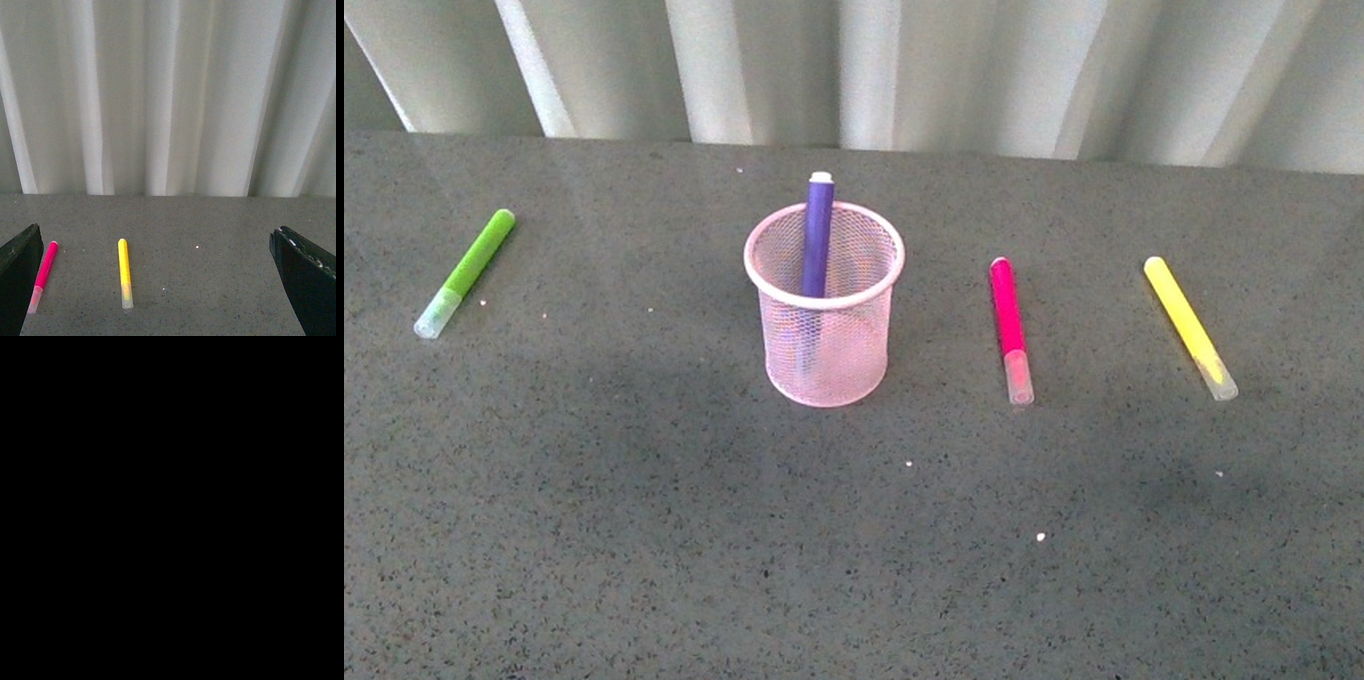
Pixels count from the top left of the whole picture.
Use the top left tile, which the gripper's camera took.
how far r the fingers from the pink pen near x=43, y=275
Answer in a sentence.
The separation between the fingertips and the pink pen near x=43, y=275 measures 39 cm.
